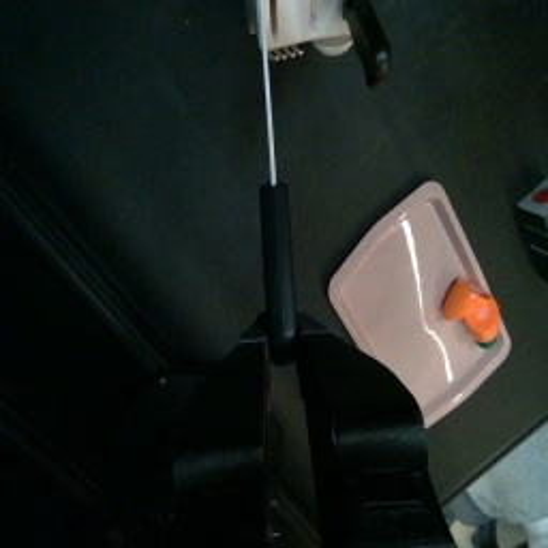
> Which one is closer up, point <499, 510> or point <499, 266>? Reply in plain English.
Comparing how far point <499, 510> and point <499, 266> are from the camera, the nearer is point <499, 266>.
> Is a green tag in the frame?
no
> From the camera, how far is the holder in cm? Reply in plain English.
The z-distance from the camera to the holder is 21.9 centimeters.
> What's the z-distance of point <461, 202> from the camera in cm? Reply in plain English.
The camera's distance to point <461, 202> comes out to 35.0 centimeters.
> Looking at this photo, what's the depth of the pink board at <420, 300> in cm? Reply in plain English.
The pink board at <420, 300> sits 37.3 centimeters from the camera.
